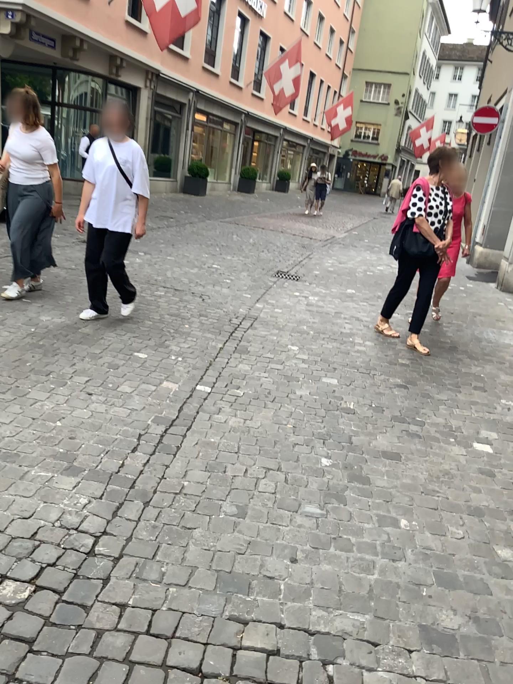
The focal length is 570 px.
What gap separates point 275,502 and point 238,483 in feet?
0.67

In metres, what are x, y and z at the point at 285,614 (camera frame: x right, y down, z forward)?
(0.09, 0.87, 1.76)

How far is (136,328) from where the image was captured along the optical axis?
4.45 m

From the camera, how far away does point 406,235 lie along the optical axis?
491cm

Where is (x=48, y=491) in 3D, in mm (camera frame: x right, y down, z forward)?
(-814, 617, 2225)

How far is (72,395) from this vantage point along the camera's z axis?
3.10 metres

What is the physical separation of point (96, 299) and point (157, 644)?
3.25 metres

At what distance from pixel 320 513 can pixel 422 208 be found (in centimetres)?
328

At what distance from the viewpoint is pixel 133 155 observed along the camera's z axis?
13.6 ft

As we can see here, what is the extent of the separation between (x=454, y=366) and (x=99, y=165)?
3.20 meters

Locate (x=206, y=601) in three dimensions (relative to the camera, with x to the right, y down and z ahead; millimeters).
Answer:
(-156, 836, 1777)

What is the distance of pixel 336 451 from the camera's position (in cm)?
289

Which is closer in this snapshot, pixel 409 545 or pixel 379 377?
pixel 409 545

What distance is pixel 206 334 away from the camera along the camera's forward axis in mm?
4613

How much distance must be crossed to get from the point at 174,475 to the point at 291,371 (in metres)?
1.69

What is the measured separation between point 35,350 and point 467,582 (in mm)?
2843

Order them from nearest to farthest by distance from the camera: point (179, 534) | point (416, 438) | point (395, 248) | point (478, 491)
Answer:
point (179, 534)
point (478, 491)
point (416, 438)
point (395, 248)

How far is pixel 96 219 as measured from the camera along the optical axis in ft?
13.9

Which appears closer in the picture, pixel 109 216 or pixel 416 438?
pixel 416 438

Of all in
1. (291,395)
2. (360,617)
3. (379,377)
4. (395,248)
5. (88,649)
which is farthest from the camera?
(395,248)

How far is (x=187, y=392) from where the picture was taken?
11.2ft

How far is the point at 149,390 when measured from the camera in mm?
3359
